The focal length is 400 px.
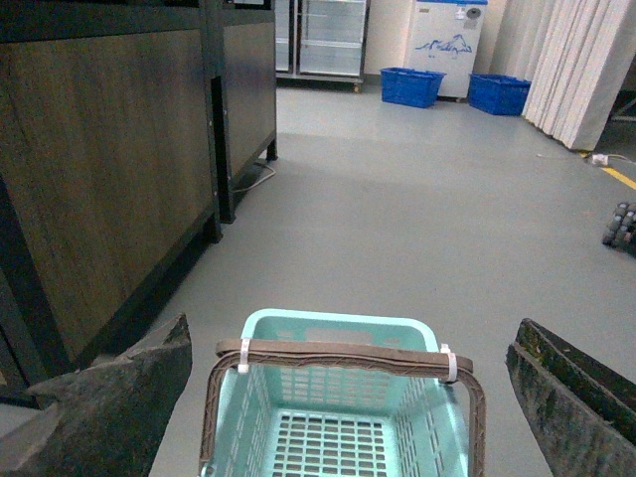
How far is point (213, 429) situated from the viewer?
1.311ft

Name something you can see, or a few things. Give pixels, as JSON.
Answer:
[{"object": "pale pleated curtain", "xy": [581, 64]}]

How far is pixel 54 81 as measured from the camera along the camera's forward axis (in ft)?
1.700

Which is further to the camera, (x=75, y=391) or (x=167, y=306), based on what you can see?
(x=167, y=306)

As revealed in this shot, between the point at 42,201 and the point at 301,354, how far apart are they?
0.402 metres

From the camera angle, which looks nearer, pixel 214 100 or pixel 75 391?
pixel 75 391

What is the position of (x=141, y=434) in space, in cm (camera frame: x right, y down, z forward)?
(-3.5, 3.8, 7.7)

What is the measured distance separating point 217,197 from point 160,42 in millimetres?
446

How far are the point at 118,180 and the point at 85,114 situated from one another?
0.122 meters

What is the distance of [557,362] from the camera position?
81 mm

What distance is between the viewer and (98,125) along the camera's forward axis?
1.996 ft

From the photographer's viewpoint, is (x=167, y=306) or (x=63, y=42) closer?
(x=63, y=42)

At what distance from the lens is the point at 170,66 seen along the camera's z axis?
2.652 ft

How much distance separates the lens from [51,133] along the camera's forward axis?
1.703 feet

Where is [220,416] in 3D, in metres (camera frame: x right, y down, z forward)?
(-0.104, 0.184, 0.421)

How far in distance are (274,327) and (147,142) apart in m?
0.446

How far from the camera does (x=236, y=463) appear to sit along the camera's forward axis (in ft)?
1.567

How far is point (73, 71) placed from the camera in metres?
0.547
